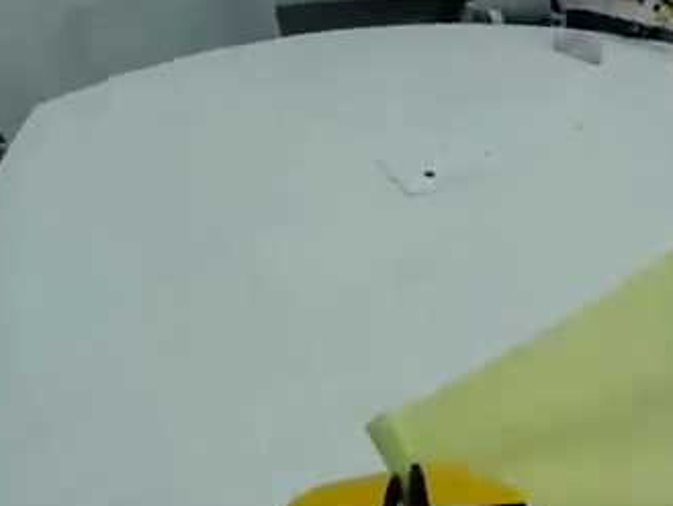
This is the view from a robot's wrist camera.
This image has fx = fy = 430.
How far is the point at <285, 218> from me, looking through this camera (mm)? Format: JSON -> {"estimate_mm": 334}
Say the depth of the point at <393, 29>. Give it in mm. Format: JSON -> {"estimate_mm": 846}
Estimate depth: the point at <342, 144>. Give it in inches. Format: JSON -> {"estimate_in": 16.7}
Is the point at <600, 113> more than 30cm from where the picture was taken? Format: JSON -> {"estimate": true}
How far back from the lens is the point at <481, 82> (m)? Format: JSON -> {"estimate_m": 0.575}
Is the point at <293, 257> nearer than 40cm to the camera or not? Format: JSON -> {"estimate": true}
